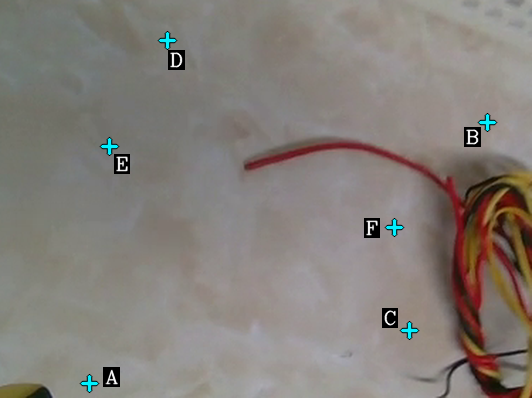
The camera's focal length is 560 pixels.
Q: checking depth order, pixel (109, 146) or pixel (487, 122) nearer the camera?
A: Pixel (109, 146)
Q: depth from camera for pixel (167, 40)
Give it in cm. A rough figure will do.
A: Approximately 24 cm
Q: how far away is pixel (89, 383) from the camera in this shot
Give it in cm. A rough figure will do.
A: Approximately 21 cm
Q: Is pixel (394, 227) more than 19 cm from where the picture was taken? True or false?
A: True
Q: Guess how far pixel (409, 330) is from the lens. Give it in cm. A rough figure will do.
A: Approximately 26 cm
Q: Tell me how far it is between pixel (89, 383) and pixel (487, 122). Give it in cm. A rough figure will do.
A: Approximately 23 cm
